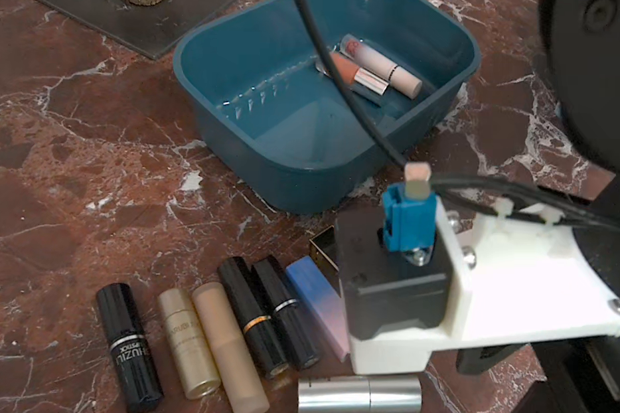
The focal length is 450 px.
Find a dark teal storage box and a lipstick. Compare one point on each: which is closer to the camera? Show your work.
Dark teal storage box: pixel (279, 126), depth ~ 39.2 cm
Lipstick: pixel (239, 284), depth ~ 29.2 cm
Comparison: 29.2 < 39.2
Closer to the camera: lipstick
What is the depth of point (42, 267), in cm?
29.3
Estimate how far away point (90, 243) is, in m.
0.308
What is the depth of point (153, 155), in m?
0.357
